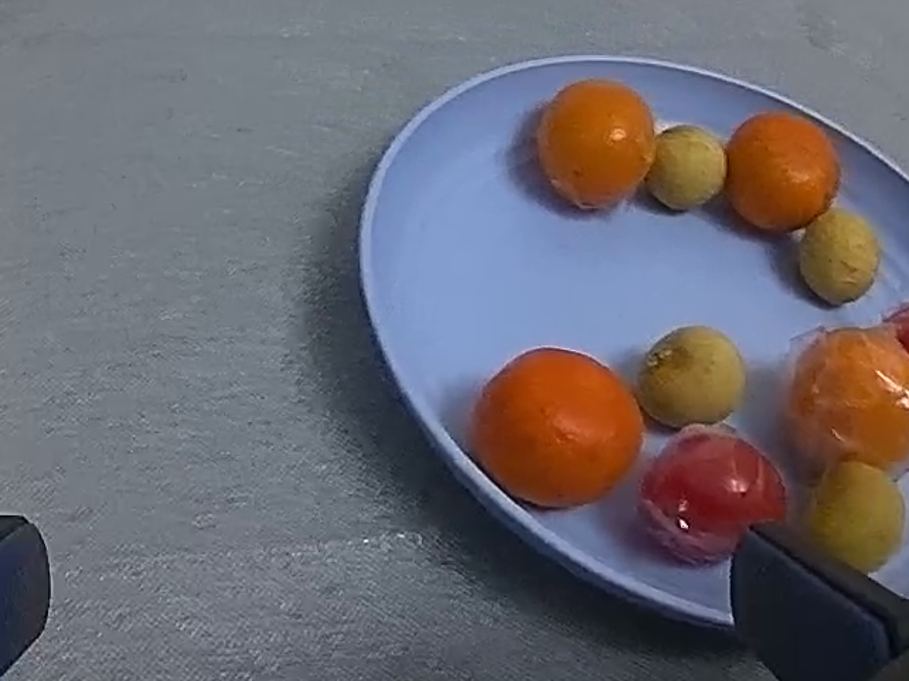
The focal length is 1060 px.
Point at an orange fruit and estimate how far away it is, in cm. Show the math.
Location: (557, 431)
Opposite edges: (499, 371), (615, 487)
Apparent span = √((615 − 499)² + (487 − 371)²) = 164 px
Physical span ≈ 3.8 cm
Distance from the camera = focal length × physical span / apparent span = 1060 × 3.8 / 164 = 24.6 cm
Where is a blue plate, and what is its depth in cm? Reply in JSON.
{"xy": [479, 265], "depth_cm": 29.2}
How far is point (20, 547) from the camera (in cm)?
13.3
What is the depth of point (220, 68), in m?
0.339
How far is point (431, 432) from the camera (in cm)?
22.8
